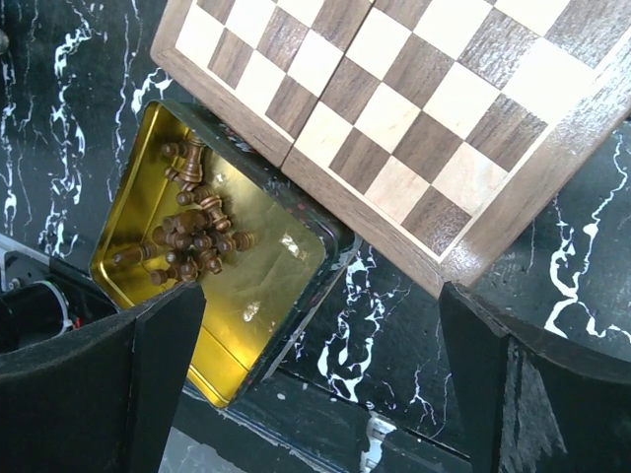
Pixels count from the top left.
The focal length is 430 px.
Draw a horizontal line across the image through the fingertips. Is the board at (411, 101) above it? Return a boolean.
True

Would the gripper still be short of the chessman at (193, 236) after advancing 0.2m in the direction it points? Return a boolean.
False

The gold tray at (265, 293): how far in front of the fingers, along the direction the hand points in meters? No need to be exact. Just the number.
0.11

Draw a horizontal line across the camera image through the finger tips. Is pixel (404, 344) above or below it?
Below

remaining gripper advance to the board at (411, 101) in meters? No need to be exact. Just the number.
0.13

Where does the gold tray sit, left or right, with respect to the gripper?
left

